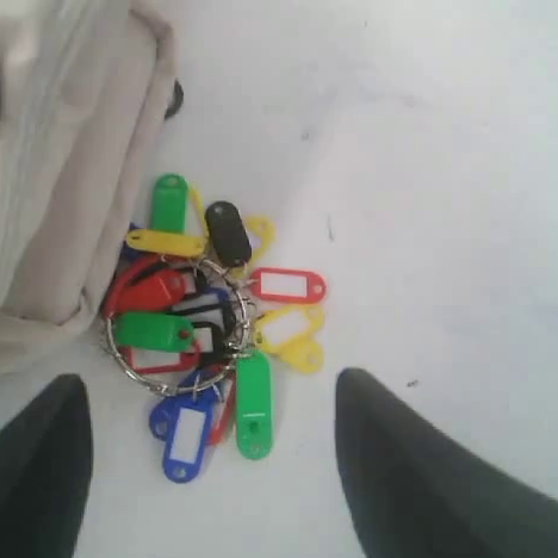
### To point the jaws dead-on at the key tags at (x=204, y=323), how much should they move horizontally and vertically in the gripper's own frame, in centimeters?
0.2 to the right and 8.5 down

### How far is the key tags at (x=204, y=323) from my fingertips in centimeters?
23.2

